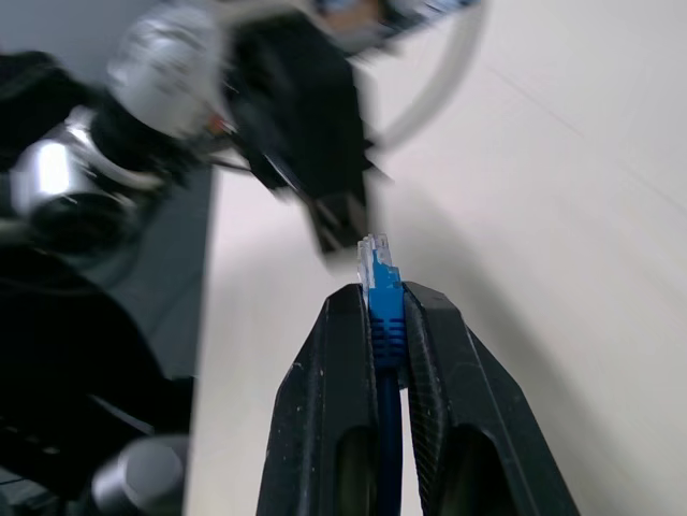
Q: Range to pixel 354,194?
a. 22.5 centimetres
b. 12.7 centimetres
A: b
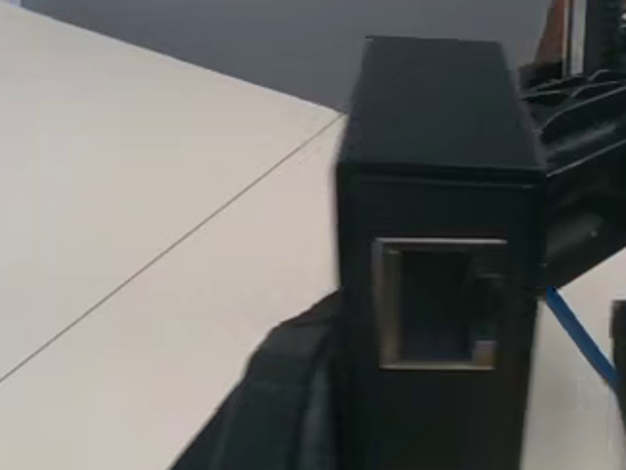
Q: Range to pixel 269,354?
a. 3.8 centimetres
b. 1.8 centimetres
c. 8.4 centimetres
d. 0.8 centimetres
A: c
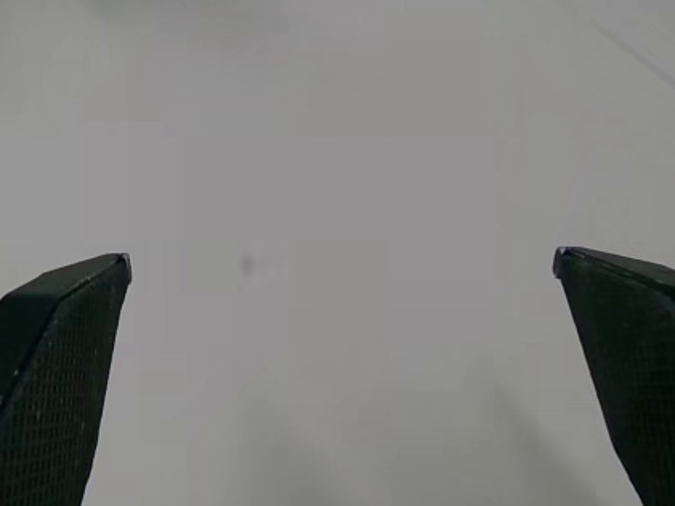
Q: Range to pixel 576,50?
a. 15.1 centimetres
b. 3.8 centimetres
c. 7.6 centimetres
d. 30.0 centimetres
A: d
